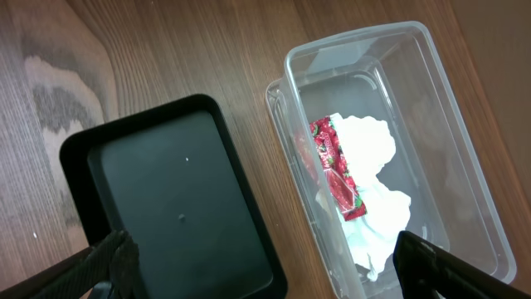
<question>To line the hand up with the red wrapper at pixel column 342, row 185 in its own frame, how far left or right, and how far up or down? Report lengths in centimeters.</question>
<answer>Shift 9.8 centimeters right and 12.0 centimeters down.</answer>
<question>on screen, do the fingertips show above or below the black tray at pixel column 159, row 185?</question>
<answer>The fingertips appear below the black tray at pixel column 159, row 185 in the 2D image.</answer>
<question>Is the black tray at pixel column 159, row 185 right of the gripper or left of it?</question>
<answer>Left, that's it.</answer>
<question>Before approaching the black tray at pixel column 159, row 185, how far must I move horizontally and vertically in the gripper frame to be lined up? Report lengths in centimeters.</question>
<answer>It's 13.7 centimeters left and 12.2 centimeters down in the gripper's frame.</answer>
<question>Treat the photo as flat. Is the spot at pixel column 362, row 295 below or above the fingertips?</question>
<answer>In the photo, the spot at pixel column 362, row 295 is below the fingertips.</answer>
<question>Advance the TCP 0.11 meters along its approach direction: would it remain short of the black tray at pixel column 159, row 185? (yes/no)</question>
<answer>yes</answer>
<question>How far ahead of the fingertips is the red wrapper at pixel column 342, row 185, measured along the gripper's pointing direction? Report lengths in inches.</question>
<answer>That'd be 8.6 inches.</answer>
